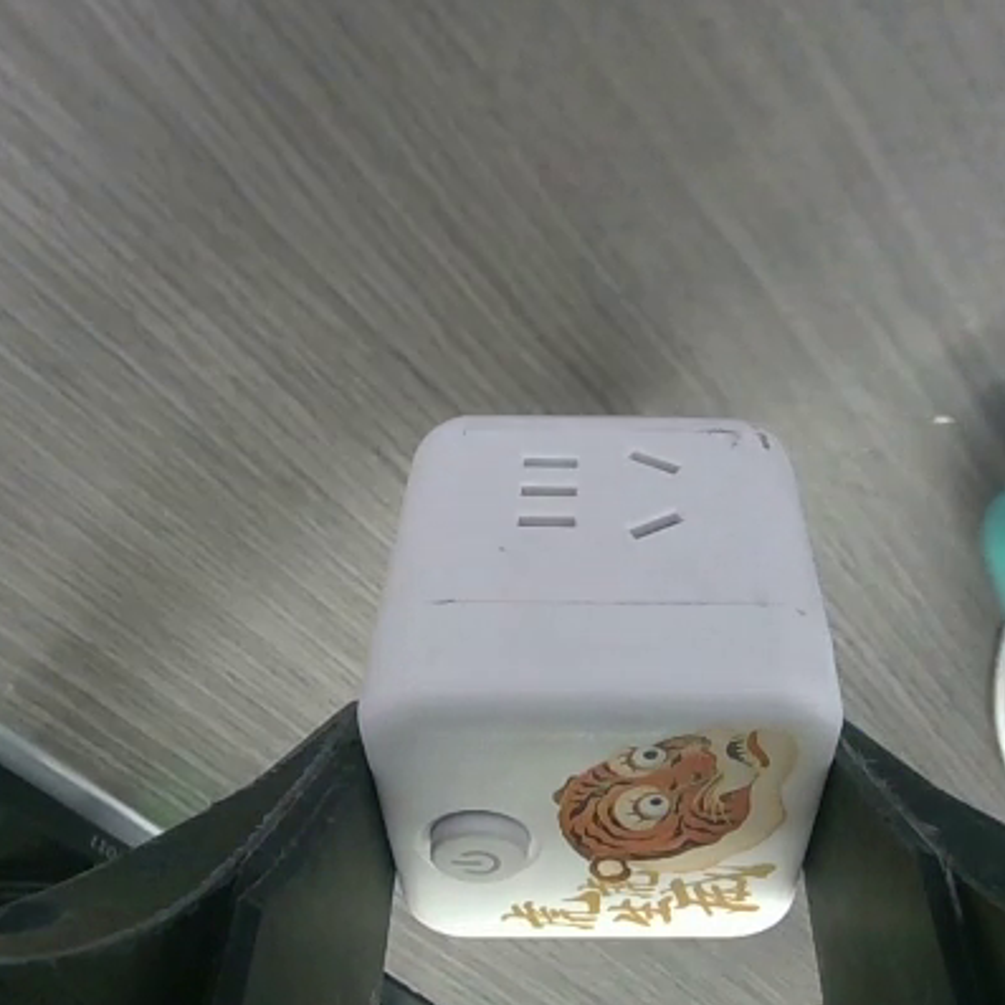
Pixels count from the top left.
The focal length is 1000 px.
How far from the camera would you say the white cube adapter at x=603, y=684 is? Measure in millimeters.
About 111mm from the camera.
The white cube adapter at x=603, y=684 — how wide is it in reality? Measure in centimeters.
The white cube adapter at x=603, y=684: about 5.5cm.
